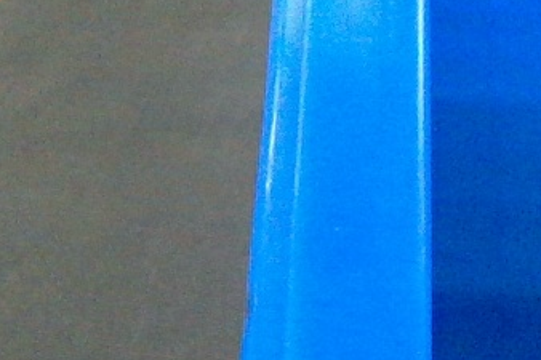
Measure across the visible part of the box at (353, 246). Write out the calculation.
Physical size ≈ 2.0 cm
Endpoints: (252, 246), (430, 246)
Apparent size = 430 − 252 = 178 px
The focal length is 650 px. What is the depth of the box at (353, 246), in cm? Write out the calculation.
Distance from the camera = focal length × physical size / apparent size = 650 × 2.0 / 178 = 7.3 cm
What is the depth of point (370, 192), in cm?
7.0
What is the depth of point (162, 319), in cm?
45.0
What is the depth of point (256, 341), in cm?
7.3
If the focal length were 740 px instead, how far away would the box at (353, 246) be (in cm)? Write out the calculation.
Distance from the camera = focal length × physical size / apparent size = 740 × 2.0 / 178 = 8.3 cm
